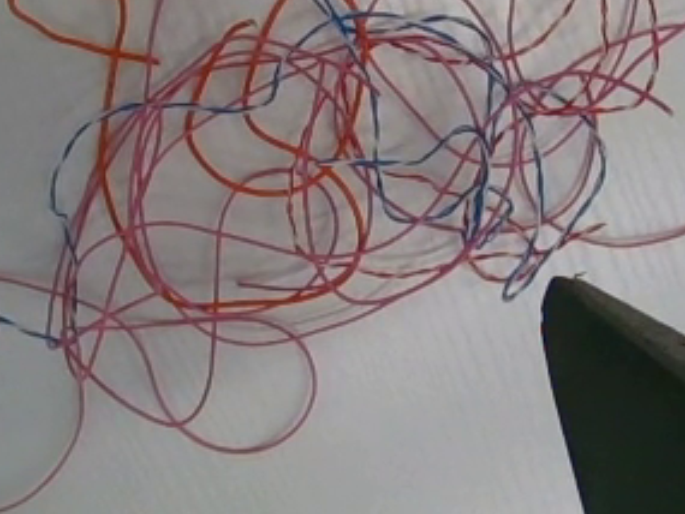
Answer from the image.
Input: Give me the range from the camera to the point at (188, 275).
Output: Around 0.292 meters.
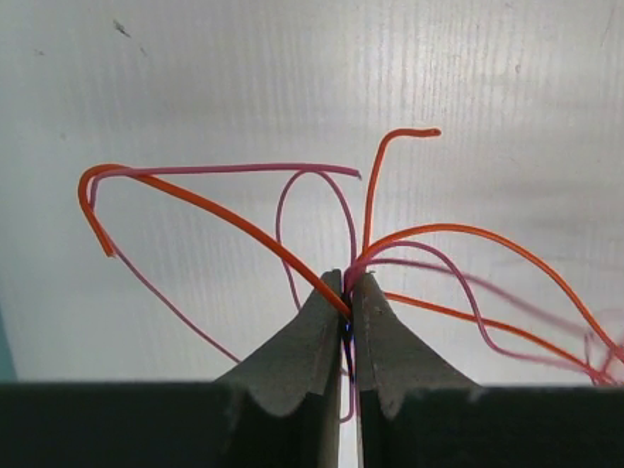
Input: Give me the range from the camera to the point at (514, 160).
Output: Around 0.244 meters.
